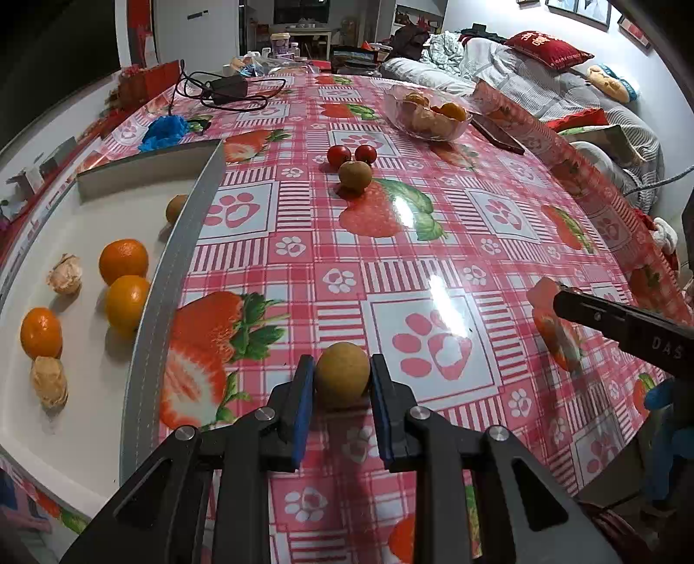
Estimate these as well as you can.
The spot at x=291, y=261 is 0.0 cm above the table.
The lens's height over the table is 13.0 cm.
